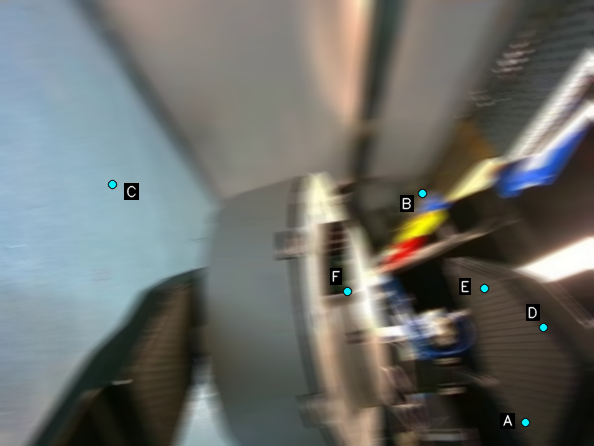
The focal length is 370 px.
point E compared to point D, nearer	point D
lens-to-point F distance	86 mm
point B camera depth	761 mm
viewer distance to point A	72 mm
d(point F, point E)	33 mm
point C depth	348 mm
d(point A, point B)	730 mm
